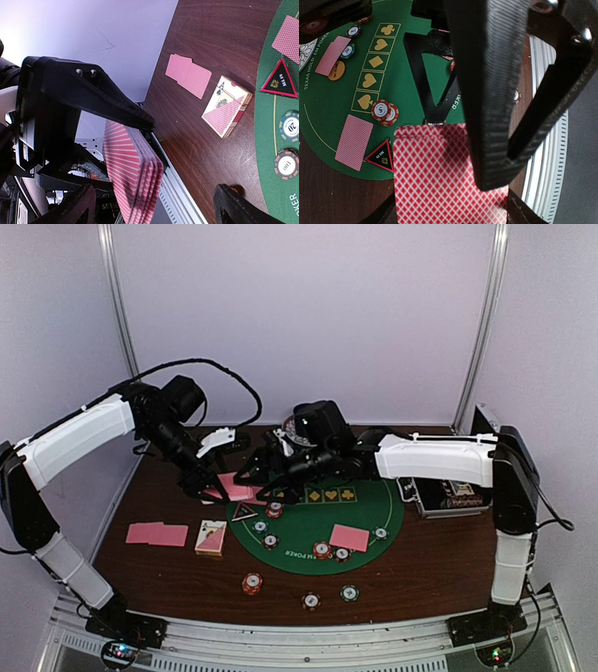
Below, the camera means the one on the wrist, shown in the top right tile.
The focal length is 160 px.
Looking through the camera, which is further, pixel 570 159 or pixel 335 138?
pixel 570 159

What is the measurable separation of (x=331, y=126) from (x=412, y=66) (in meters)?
0.271

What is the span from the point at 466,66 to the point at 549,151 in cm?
37.8

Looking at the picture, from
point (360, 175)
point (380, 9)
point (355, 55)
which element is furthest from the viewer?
point (380, 9)

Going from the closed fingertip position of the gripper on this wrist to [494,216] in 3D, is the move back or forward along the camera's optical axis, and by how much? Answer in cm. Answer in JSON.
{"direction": "back", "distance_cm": 1.7}

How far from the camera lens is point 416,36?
0.110 metres

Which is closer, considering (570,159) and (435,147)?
(435,147)

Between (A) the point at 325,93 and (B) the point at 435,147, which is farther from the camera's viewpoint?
(A) the point at 325,93

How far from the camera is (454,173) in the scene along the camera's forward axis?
0.077 meters

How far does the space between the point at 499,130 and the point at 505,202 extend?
6.3 centimetres

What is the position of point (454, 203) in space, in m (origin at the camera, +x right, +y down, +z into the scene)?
(0.001, 0.046, 0.074)

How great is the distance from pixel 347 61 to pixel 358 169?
0.236 metres

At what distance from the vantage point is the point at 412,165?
74 millimetres

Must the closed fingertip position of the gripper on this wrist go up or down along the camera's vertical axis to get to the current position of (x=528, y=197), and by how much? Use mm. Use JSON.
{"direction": "down", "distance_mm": 134}

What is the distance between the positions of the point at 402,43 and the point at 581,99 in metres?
0.521

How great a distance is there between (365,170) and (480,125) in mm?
299

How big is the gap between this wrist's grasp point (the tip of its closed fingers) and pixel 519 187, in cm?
27.4

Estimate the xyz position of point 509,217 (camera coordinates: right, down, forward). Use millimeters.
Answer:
(34, 61, 77)

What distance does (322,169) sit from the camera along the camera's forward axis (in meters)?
0.244

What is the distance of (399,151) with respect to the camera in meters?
0.074

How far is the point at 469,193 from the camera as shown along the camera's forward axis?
7.6 centimetres

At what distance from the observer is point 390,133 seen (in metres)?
0.279

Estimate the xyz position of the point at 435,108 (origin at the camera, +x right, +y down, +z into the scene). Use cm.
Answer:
(-1.4, -0.7, 13.0)

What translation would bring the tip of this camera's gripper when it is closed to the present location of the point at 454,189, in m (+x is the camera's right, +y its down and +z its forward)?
(0.000, -0.015, -0.018)

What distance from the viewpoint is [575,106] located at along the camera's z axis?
1.171 ft

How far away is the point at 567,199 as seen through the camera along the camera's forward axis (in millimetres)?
310

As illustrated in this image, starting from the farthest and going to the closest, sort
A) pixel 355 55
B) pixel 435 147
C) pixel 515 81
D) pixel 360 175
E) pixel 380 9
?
1. pixel 380 9
2. pixel 355 55
3. pixel 360 175
4. pixel 435 147
5. pixel 515 81
